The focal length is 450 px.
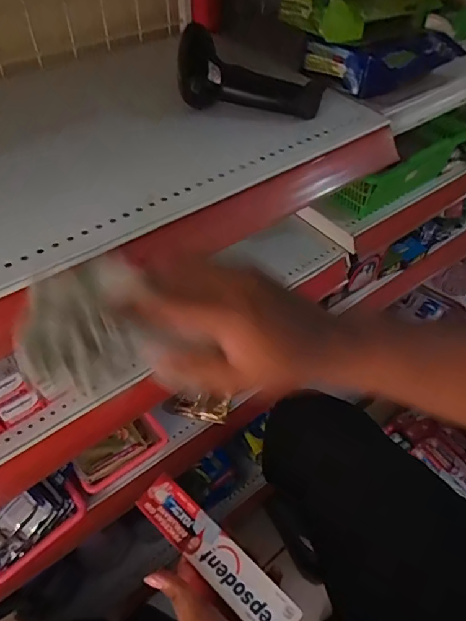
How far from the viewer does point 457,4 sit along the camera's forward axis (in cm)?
55.4

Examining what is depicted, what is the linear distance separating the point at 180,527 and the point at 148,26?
0.656 metres

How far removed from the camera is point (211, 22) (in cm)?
66.1

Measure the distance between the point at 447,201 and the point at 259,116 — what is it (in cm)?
46.5

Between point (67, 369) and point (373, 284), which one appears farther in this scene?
point (373, 284)

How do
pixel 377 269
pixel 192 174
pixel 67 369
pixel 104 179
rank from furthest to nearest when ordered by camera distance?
pixel 377 269 → pixel 104 179 → pixel 192 174 → pixel 67 369

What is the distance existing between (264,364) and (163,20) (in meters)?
0.580

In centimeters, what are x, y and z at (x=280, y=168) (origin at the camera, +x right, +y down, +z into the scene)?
(4.7, -14.1, 45.0)

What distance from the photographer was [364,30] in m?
0.506

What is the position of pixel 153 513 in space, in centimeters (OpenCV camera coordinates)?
(-8.6, 22.2, 49.3)

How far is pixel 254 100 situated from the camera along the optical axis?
48.5 centimetres

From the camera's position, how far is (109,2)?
0.591m

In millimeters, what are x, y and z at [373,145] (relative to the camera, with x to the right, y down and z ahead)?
(155, -181, 496)

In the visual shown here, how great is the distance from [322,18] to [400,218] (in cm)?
31.6

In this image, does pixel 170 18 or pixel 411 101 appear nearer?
pixel 411 101

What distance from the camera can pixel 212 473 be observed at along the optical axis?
3.091 ft

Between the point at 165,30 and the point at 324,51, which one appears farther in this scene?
the point at 165,30

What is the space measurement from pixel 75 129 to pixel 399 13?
44.6 centimetres

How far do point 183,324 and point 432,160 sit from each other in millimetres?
559

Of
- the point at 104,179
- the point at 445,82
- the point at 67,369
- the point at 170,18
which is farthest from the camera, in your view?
the point at 170,18

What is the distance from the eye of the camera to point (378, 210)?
2.228 feet

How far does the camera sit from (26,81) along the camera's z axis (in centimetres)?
58.8

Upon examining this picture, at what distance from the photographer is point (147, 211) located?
0.389m
